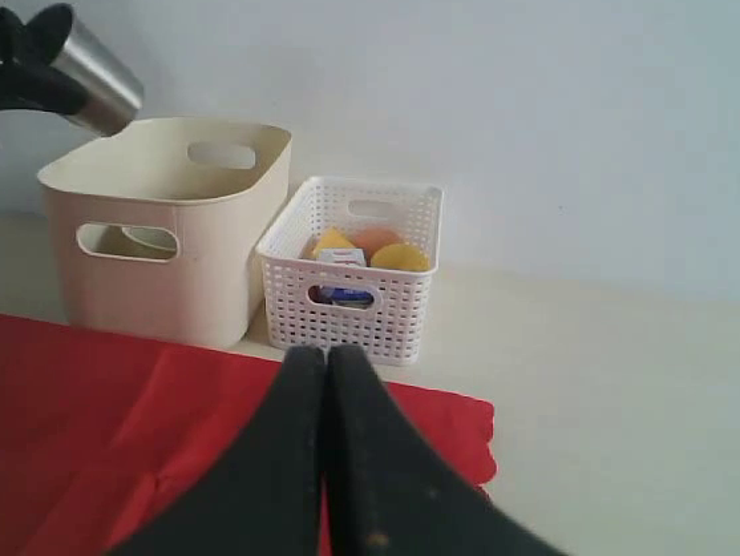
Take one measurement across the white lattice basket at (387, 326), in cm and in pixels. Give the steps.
Physical span ~ 13.3 cm
Opposite edges: (263, 261), (431, 277)
Span in pixels = sqrt((431 - 263)**2 + (277 - 261)**2) = 169 px
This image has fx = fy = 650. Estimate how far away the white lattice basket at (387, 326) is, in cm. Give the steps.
Depth = focal length * physical span / span in pixels = 650 * 13.3 / 169 = 51.2 cm
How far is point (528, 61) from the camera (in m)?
0.616
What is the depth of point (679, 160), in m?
0.621
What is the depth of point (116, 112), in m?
0.451
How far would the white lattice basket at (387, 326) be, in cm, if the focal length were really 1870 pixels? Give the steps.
Depth = focal length * physical span / span in pixels = 1870 * 13.3 / 169 = 147.2 cm
